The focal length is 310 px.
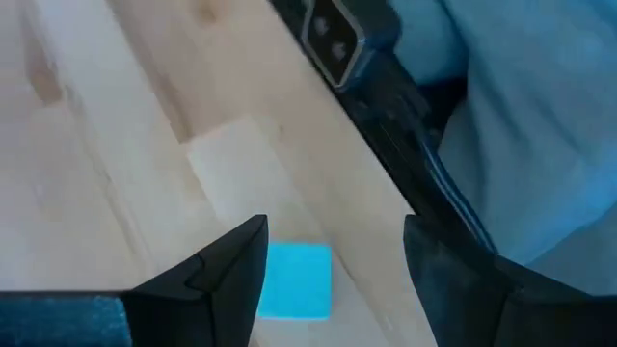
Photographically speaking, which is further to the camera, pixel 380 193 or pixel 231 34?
pixel 231 34

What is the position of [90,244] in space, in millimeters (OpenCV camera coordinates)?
(-106, 33, 149)

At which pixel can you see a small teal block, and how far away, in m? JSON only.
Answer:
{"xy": [293, 280], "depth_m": 0.128}

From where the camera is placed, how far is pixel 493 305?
0.207 feet

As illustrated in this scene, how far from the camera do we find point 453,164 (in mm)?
184

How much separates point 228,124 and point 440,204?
130mm

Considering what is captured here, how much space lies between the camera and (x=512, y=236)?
18.0 cm

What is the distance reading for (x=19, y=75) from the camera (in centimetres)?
17.1

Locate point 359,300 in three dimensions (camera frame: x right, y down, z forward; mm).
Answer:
(25, 63, 158)

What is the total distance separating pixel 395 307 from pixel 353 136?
0.318ft

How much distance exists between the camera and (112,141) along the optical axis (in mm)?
166

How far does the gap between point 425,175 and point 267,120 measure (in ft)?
0.321

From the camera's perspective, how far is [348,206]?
173 millimetres

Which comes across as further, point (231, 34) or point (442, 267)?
point (231, 34)

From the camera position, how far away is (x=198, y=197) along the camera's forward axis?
0.163 meters

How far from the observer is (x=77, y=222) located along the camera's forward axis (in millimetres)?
151

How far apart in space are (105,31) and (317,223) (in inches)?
6.73

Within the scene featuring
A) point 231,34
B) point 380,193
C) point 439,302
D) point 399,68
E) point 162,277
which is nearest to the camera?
point 162,277
